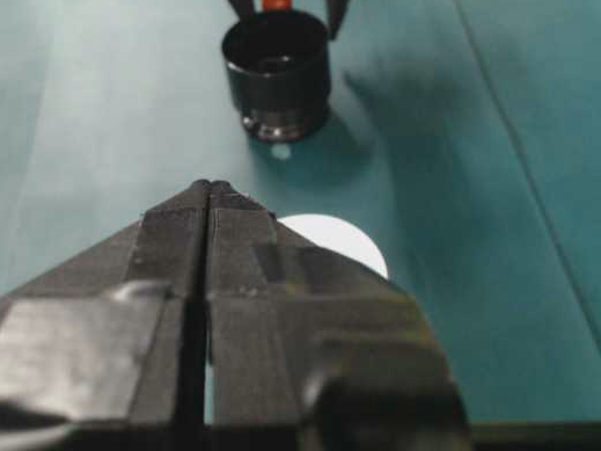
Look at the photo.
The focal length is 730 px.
the holder span across: 6.7 centimetres.
